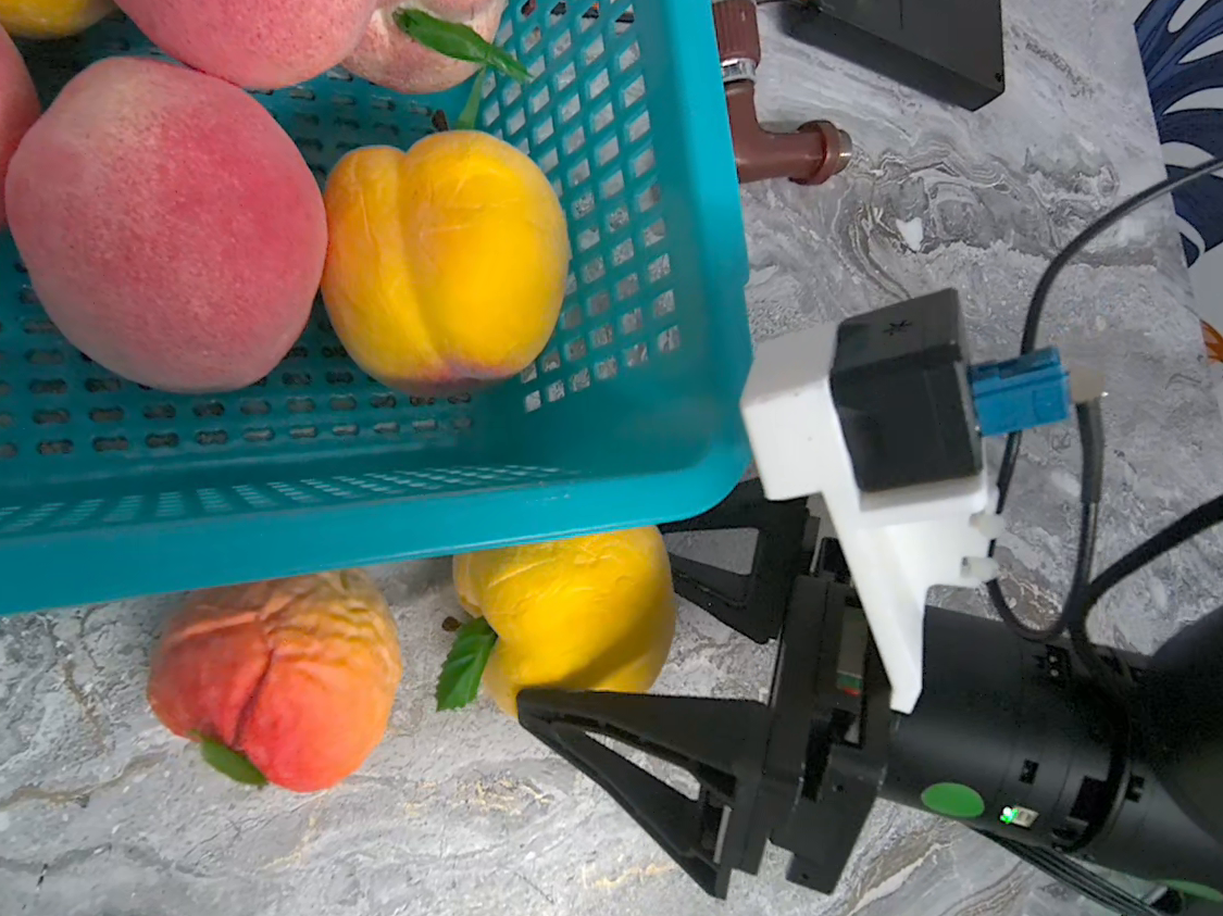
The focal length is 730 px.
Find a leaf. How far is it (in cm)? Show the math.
Pixel: (435, 35)
Edges: (395, 19), (523, 64)
Size in pixels = √((523 - 395)² + (64 - 19)²) = 136 px
Actual size ≈ 4.4 cm
Depth = focal length · actual size / size in pixels = 730 · 4.4 / 136 = 23.6 cm
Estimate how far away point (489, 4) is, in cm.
24.3
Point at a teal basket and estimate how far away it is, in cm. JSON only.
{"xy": [0, 478], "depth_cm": 22.1}
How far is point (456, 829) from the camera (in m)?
0.27
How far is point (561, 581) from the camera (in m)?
0.22
